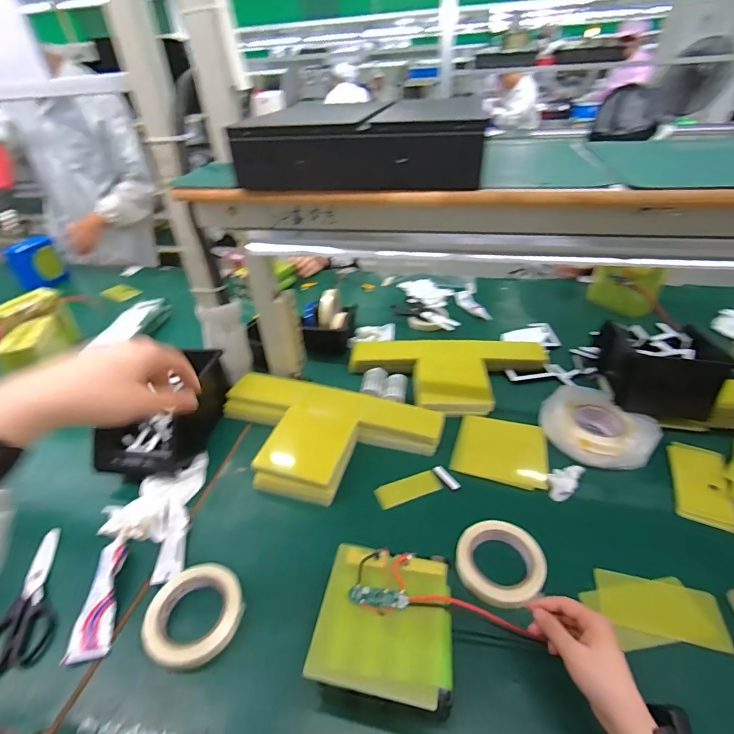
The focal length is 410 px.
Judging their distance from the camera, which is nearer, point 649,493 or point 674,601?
point 674,601

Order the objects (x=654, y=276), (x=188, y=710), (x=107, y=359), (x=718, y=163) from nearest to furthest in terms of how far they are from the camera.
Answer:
(x=107, y=359) → (x=188, y=710) → (x=654, y=276) → (x=718, y=163)

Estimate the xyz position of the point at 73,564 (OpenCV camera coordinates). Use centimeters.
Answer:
(-42.3, 28.6, 58.5)

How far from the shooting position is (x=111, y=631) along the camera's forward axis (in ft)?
1.64

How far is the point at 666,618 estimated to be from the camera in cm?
48.3

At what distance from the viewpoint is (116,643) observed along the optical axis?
490mm

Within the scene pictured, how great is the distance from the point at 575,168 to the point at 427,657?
5.981ft

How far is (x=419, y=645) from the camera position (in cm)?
42.0

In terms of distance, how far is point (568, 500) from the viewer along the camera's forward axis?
634 millimetres

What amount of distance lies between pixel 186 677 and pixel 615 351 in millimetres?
872

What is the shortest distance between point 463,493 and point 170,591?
1.432 ft

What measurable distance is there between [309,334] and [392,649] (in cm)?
67.9

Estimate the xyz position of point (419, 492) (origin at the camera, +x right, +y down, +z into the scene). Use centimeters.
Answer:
(8.4, 20.2, 65.5)

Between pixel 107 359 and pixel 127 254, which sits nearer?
pixel 107 359

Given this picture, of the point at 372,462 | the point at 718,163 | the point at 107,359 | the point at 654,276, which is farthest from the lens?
the point at 718,163

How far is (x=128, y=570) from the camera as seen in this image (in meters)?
0.57

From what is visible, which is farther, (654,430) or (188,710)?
(654,430)

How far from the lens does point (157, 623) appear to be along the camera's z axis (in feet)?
1.64

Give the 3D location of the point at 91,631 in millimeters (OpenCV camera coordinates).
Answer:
(-336, 322, 495)

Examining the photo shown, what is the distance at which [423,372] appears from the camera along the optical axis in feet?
2.66

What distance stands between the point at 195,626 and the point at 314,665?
198 millimetres

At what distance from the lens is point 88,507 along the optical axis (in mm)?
665

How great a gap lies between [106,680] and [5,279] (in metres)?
1.42
